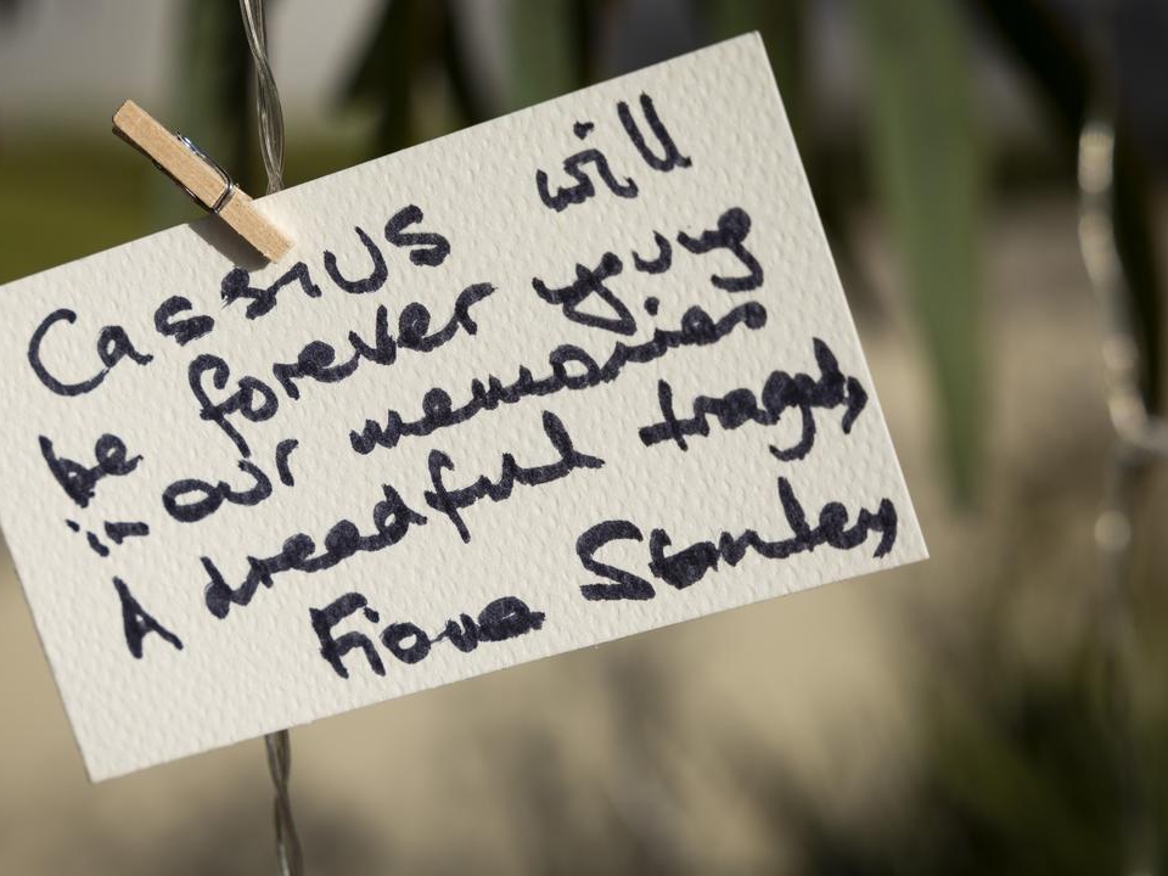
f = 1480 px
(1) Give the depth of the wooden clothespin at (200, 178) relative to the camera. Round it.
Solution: 17 cm
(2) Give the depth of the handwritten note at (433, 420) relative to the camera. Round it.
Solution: 18 cm
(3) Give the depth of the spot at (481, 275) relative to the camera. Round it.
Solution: 18 cm
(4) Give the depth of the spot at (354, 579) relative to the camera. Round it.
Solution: 18 cm
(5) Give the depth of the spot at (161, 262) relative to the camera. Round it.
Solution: 18 cm
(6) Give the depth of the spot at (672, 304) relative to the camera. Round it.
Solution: 18 cm
